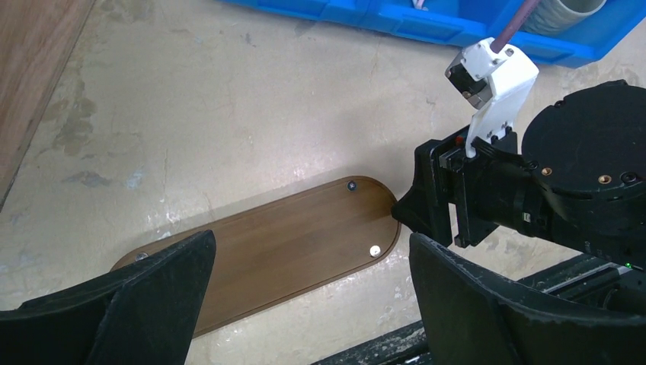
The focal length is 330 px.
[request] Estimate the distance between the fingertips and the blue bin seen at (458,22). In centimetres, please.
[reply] 32.6cm
